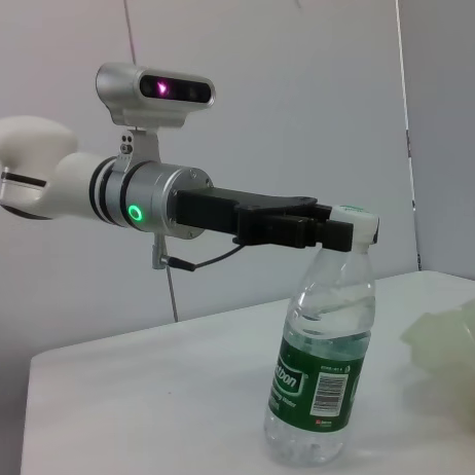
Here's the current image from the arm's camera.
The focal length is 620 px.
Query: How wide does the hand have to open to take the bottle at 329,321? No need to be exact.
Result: Maybe 0.06 metres.
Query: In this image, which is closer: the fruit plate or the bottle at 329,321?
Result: The bottle, it seems.
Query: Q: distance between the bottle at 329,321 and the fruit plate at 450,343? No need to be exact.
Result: Looks like 0.19 metres.
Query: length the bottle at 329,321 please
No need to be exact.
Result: About 0.18 metres, I think.
